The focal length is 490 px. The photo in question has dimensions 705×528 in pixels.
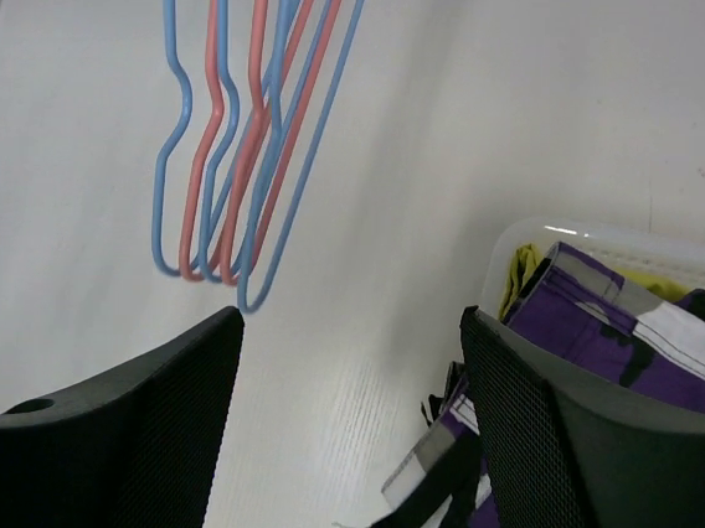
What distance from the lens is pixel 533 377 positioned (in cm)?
9.3

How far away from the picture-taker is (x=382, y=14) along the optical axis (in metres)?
0.55

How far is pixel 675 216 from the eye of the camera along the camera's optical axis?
46.3 cm

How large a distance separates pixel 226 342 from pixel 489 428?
73 millimetres

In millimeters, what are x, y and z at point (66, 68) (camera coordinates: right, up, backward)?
(-352, 241, -591)

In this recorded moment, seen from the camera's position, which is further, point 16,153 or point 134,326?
point 16,153

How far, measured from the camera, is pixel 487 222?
48.7 cm

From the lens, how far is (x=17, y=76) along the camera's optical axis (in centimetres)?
59.9

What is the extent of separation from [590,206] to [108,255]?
511 mm

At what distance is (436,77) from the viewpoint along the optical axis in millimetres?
524

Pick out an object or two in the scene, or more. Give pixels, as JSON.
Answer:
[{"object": "clear tub", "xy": [575, 234]}]

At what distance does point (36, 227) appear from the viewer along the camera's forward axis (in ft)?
1.82

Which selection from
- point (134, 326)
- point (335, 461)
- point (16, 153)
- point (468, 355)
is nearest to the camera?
point (468, 355)

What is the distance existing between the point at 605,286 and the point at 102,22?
2.097ft

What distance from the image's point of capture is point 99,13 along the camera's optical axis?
1.969 feet

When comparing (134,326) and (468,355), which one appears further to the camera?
(134,326)

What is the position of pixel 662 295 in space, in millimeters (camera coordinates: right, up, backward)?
(236, -24, -364)

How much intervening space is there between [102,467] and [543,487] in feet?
0.24
